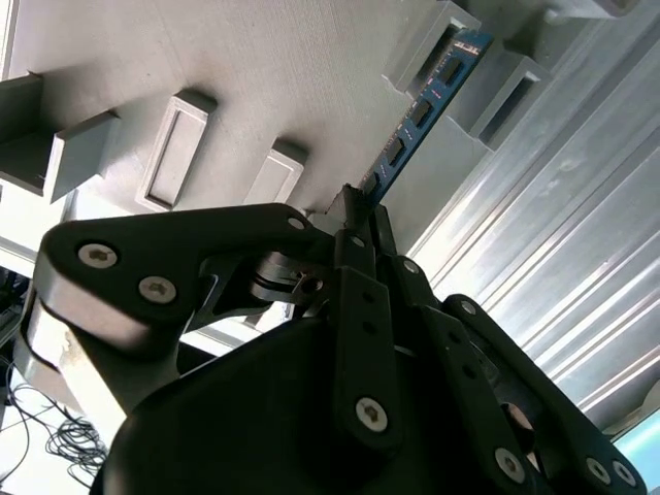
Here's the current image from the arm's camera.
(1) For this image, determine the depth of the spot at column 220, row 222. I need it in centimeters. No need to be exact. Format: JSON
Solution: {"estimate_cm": 10}
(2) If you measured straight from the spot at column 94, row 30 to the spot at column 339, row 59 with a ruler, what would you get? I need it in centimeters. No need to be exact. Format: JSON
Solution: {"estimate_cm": 10}
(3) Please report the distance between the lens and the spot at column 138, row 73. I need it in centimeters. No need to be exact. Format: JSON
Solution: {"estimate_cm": 18}
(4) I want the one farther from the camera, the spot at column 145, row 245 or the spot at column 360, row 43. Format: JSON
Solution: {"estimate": "spot at column 360, row 43"}
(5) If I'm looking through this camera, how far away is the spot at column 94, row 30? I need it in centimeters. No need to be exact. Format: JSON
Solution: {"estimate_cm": 17}
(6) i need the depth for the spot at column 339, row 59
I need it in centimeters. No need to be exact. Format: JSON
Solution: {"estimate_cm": 17}
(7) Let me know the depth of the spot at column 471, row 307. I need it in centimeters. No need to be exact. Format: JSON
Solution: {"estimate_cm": 12}
